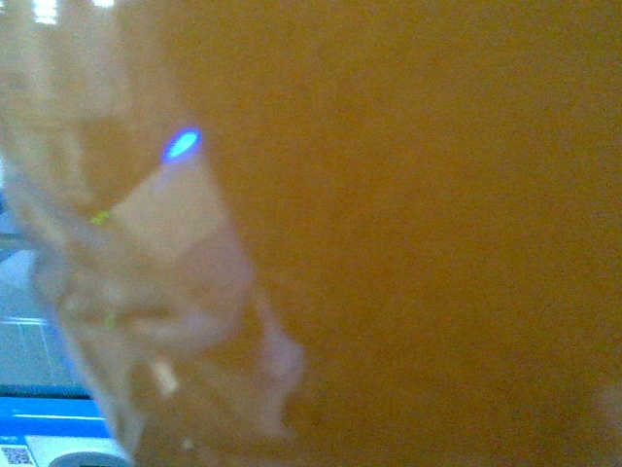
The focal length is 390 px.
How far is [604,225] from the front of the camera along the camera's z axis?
0.153 meters

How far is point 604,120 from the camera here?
0.154 m
